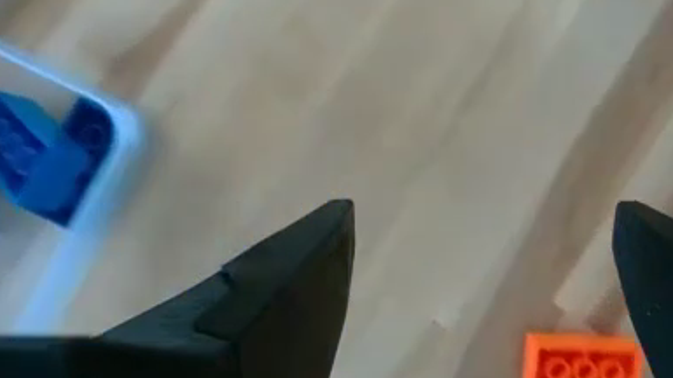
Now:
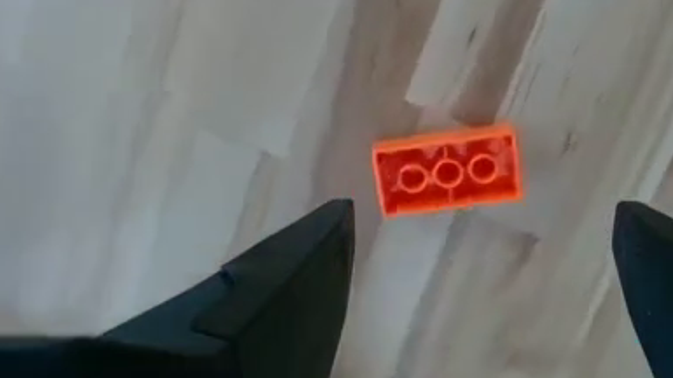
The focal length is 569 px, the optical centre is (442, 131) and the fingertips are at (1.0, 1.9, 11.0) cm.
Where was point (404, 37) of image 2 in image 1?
[563, 258]
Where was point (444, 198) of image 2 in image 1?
out of view
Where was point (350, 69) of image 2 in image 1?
[518, 270]
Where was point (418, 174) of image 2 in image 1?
[562, 369]
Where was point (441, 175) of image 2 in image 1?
[579, 374]
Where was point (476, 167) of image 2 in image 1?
[606, 373]
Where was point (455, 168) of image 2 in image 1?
[589, 370]
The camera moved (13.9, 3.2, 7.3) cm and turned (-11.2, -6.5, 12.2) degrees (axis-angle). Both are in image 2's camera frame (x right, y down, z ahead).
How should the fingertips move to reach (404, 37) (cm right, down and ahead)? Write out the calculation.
In image 1: (563, 258)
Lens distortion: small
With the camera's turn undone = (563, 258) rotated by (11.2, 6.5, -12.2) degrees = (642, 112)
Shift in x = 642 - 404 = 238 px
Pixels from centre = 642 - 442 = 200 px
Depth = (focal length * move right - pixels from centre * move ahead) / shift = (569 * 13.9 - 200 * 7.3) / 238 = (7909.1 - 1460) / 238 = 6449.1 / 238 = 27.1 cm
Right of the camera = (x - centre x) * depth / focal length = (404 - 442) * 27.1 / 569 = -1.8 cm
Down from the camera = (y - centre y) * depth / focal length = (37 - 131) * 27.1 / 569 = -4.5 cm
From the fingertips = (right, down, depth) - fingertips = (-1.8, -4.5, 27.1) - (1.0, 1.9, 11.0) = (-2.8, -6.4, 16.1) cm
Between the fingers? no
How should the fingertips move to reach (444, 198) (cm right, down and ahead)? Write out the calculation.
In image 1: out of view, so can't triangulate
Estimated depth ≈ 26.4 cm
Right of the camera = (x - centre x) * depth / focal length = (444 - 442) * 26.4 / 569 = 0.1 cm
Down from the camera = (y - centre y) * depth / focal length = (198 - 131) * 26.4 / 569 = 3.1 cm
From the fingertips = (right, down, depth) - fingertips = (0.1, 3.1, 26.4) - (1.0, 1.9, 11.0) = (-0.9, 1.2, 15.4) cm
Between the fingers? no
